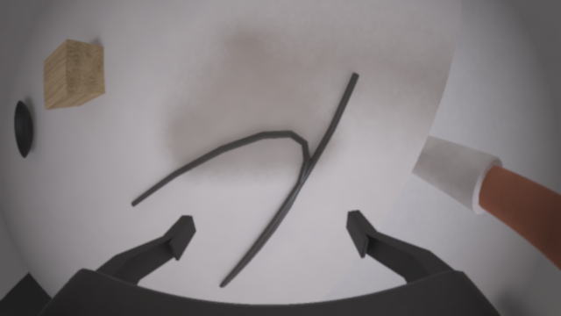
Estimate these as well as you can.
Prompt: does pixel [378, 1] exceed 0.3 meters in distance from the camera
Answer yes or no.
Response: No

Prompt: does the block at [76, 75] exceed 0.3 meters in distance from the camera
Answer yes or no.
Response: No

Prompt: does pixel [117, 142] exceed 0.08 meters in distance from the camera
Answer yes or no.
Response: Yes

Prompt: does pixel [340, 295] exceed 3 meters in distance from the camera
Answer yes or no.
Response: No

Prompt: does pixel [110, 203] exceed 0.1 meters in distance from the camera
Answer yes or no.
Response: Yes

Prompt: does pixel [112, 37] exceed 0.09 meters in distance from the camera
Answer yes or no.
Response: Yes

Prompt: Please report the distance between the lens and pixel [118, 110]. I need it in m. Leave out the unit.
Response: 0.172

